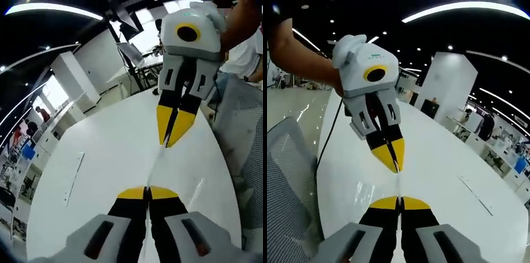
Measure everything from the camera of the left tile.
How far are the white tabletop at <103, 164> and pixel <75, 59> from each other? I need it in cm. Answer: ~487.0 centimetres
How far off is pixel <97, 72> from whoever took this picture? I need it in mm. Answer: ~4412 millimetres
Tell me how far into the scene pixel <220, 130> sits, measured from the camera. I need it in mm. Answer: ~262 millimetres
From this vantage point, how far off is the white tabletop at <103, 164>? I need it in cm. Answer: ~45.0 centimetres
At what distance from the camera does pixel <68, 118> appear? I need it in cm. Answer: ~292.2 centimetres
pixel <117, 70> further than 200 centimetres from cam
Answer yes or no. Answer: yes
